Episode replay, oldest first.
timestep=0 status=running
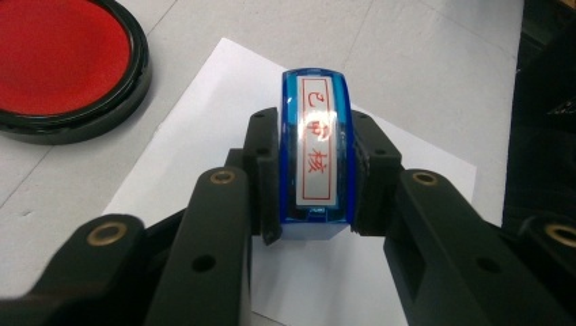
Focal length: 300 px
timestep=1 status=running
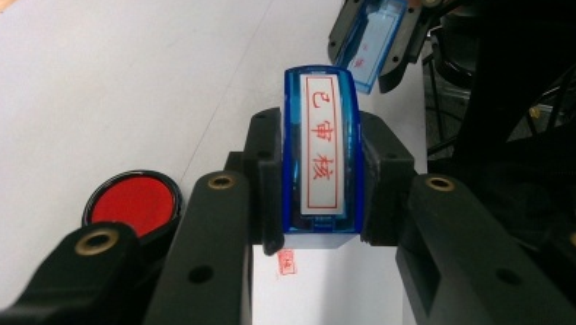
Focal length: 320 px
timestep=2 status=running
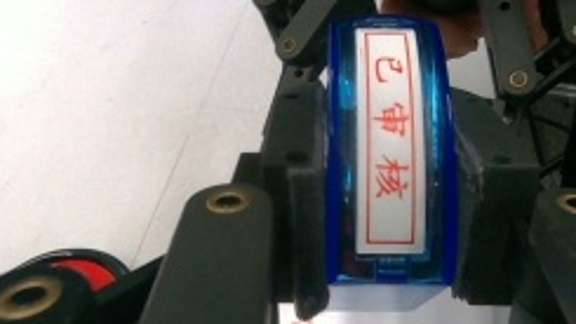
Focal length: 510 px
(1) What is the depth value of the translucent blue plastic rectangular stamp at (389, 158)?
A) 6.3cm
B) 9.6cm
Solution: B)
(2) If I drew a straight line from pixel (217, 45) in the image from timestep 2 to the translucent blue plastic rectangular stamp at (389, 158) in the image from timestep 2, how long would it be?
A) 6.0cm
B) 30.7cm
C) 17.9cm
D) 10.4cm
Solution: B)
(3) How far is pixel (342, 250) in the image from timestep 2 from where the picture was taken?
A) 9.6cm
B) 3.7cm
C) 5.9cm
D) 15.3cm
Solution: A)
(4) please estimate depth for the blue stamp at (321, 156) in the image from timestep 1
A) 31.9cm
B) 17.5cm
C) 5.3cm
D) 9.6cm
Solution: D)
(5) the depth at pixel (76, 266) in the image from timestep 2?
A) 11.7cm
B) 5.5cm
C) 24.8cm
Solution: C)
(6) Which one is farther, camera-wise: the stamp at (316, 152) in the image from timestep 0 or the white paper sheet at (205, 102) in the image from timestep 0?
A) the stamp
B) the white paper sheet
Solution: B)
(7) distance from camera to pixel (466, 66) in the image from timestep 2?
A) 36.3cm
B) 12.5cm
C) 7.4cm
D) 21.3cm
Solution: A)
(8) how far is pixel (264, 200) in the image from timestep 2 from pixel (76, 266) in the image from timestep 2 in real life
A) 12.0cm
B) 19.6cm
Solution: B)
